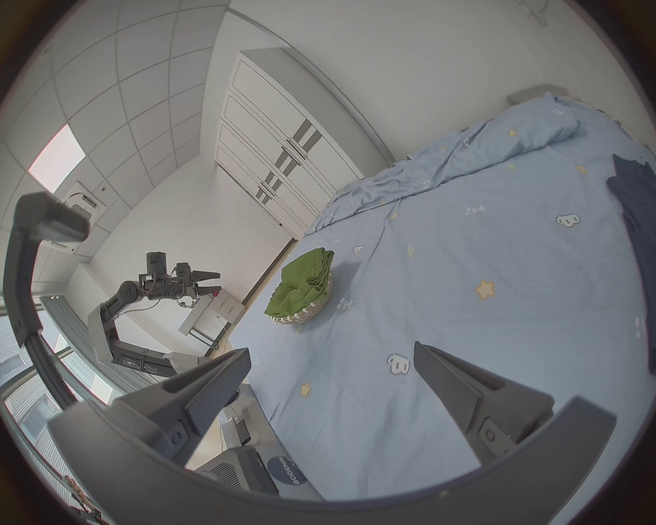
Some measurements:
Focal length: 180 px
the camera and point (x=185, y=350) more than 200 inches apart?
No.
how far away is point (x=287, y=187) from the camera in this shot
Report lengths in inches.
73.7
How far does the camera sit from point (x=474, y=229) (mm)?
330
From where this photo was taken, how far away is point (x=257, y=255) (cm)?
342.2
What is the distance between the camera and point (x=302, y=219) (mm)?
2248
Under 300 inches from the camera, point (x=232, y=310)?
Yes.
